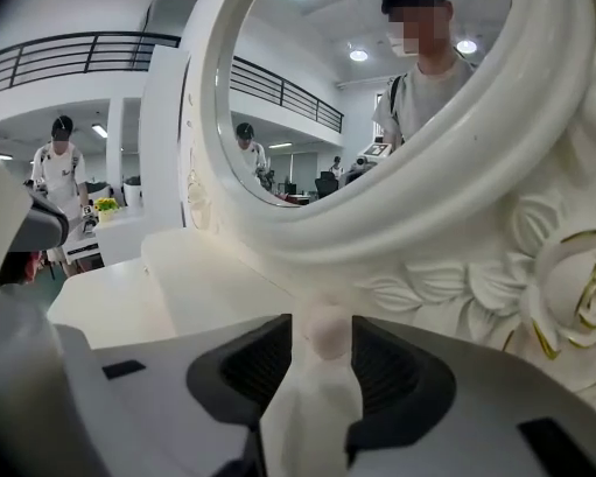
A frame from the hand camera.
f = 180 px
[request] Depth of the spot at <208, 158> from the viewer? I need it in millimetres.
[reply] 259 millimetres
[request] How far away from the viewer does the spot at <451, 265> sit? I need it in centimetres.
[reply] 7.4 centimetres
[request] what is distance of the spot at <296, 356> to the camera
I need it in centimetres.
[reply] 12.4 centimetres
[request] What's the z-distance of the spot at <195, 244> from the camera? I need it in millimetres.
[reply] 334 millimetres
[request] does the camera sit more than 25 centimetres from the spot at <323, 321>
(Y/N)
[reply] N
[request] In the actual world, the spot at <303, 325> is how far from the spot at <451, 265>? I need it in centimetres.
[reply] 12.9 centimetres
